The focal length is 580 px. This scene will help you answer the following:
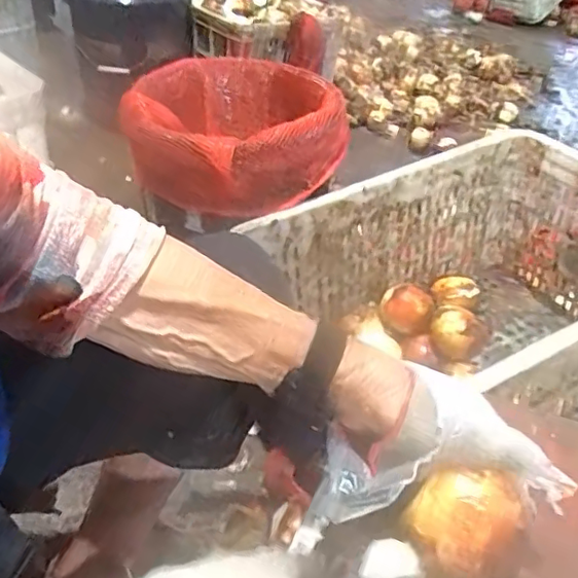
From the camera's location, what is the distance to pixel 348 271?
88.3cm

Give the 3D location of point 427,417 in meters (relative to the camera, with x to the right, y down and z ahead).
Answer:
(0.084, 0.077, 0.361)

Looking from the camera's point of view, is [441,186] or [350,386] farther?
[441,186]

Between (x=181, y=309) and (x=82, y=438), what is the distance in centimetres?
24.6

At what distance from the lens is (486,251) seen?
103.2cm

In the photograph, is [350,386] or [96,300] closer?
[96,300]

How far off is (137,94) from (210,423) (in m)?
0.517

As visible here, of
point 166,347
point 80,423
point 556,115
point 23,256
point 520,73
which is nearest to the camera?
point 23,256

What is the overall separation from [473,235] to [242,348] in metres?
0.749

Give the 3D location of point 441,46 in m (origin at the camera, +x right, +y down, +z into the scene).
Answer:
(0.594, -0.943, 2.257)

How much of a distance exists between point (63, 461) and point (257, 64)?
27.10 inches

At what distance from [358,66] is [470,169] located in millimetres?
1040

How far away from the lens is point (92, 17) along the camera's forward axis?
1368mm

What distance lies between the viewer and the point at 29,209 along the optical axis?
0.293m

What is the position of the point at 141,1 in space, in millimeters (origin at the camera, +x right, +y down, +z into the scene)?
(-353, -689, 1362)

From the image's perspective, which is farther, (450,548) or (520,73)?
(520,73)

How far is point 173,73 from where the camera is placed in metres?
0.854

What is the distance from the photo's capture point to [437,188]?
881mm

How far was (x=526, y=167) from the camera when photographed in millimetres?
914

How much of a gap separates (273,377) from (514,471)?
15.8 centimetres

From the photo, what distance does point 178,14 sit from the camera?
4.696 feet

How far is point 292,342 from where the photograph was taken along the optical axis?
14.04 inches

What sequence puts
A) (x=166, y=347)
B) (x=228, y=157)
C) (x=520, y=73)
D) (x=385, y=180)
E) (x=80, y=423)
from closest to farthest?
1. (x=166, y=347)
2. (x=80, y=423)
3. (x=228, y=157)
4. (x=385, y=180)
5. (x=520, y=73)
